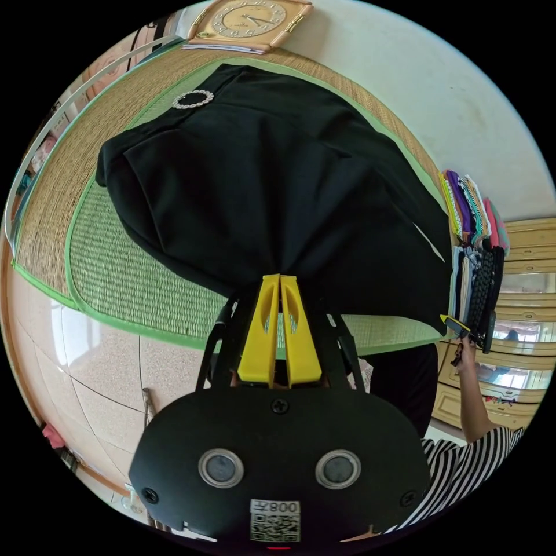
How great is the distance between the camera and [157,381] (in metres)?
0.623

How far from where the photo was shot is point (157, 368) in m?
0.632

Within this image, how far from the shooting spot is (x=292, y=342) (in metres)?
0.075

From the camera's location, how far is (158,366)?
0.635 metres

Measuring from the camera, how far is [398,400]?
29.1 cm

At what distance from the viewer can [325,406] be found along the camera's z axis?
0.046 m

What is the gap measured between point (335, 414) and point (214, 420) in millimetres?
41

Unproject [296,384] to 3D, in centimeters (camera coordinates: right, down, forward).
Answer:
(0.7, 4.3, 6.1)

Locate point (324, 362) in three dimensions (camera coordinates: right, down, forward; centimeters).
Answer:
(2.0, 3.5, 6.7)

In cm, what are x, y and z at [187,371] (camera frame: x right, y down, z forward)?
(-46.9, 43.7, 66.6)

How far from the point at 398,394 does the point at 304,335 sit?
0.459 metres

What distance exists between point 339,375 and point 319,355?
1.3cm

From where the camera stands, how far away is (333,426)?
1.57 inches

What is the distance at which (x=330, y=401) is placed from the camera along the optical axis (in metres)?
0.047

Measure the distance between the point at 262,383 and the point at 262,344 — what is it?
19 millimetres

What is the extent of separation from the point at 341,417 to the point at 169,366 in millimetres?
927

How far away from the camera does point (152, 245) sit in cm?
12.8

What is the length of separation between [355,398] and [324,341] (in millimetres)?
33
